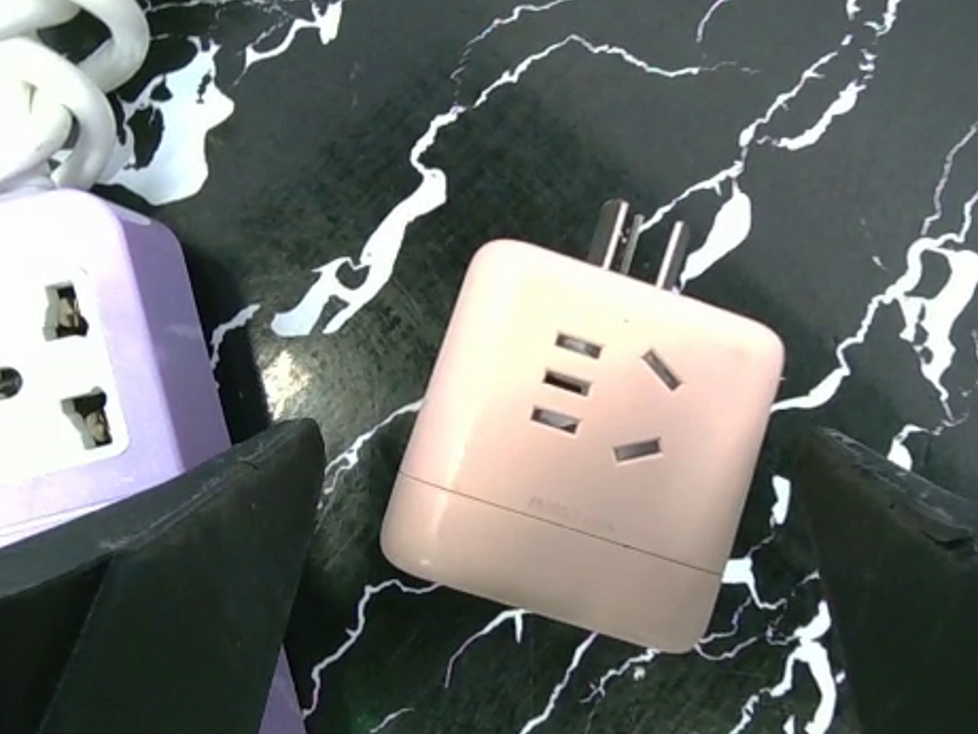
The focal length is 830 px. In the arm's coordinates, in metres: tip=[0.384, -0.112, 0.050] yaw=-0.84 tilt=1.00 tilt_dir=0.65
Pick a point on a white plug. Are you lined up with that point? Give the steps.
White plug: pixel (578, 467)
Going straight down, the gripper lands at: (558, 456)
Gap right in the picture ≈ 0.001 m
Gap up in the picture ≈ -0.001 m
Picture right, in the arm's axes = (cos(yaw), sin(yaw)) = (cos(-0.84), sin(-0.84)) = (0.667, -0.745)
Picture up, in the arm's axes = (-sin(yaw), cos(yaw)) = (0.745, 0.667)
Move = gap right × picture right + gap up × picture up = 0.001 × (0.667, -0.745) + (-0.001) × (0.745, 0.667) = (0.000, -0.001) m
Target = tip + move = (0.384, -0.112) + (0.000, -0.001) = (0.384, -0.113) m
Distance to move = √(0.000² + (-0.001)²) = 0.001 m
Lined up (within 0.02 m)? 0.001 < 0.02, so yes
